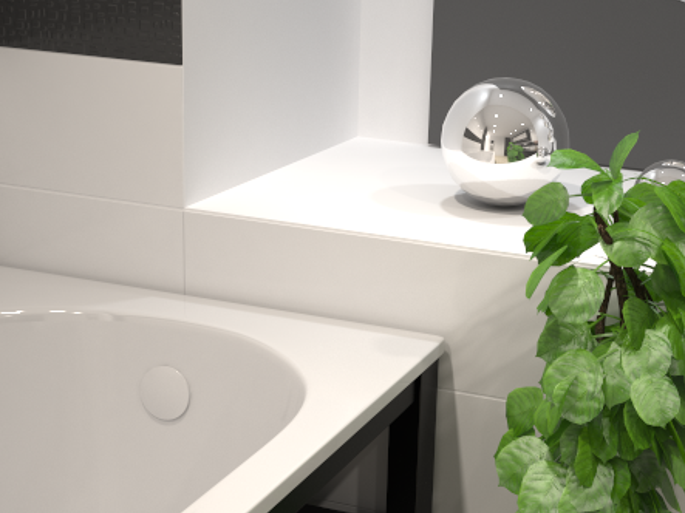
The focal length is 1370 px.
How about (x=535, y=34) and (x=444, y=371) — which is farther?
(x=535, y=34)

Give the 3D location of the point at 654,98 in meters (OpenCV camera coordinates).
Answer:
(0.72, -0.37, 3.10)

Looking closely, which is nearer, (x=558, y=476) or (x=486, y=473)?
(x=558, y=476)

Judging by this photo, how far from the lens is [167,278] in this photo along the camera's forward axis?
109 inches

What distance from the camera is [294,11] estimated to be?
120 inches

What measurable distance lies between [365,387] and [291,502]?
31cm

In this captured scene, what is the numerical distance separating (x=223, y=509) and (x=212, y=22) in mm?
1180

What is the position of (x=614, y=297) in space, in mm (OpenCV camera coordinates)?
(483, 73, 2400)

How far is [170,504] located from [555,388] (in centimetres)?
93

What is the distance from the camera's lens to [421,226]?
8.63ft

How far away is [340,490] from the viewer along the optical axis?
273 cm

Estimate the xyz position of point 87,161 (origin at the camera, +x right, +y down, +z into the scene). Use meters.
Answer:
(-0.50, -0.19, 2.78)

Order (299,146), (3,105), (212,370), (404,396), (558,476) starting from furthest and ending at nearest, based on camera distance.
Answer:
(299,146)
(3,105)
(212,370)
(404,396)
(558,476)

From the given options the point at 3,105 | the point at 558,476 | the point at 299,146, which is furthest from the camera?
the point at 299,146

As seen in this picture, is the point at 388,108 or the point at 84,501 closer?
the point at 84,501

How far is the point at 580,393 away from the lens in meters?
2.06

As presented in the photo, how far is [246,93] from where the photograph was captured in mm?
2893

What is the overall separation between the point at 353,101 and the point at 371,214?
762mm

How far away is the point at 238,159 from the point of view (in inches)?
114

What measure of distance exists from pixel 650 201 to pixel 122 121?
1063 millimetres

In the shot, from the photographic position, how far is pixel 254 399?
8.24 ft

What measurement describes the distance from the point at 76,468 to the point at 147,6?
2.94 feet

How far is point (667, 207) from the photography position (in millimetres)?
2072
